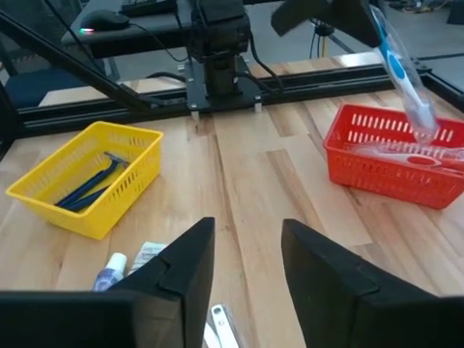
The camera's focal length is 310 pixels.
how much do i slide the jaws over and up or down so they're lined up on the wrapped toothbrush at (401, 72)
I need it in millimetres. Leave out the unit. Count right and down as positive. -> (+172, -43)
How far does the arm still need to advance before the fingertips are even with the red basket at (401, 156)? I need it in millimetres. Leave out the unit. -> 239
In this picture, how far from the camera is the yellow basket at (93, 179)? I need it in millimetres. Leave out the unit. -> 406
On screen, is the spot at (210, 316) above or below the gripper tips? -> Below
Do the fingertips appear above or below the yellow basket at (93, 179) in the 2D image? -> Below
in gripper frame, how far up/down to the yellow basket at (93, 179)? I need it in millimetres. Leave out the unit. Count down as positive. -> +91
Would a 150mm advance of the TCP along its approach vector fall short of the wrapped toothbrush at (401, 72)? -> Yes
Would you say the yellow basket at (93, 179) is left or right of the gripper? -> left
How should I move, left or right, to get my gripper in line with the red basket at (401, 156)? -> right
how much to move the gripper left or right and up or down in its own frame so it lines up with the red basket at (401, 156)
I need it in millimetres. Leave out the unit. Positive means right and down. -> (+187, +46)
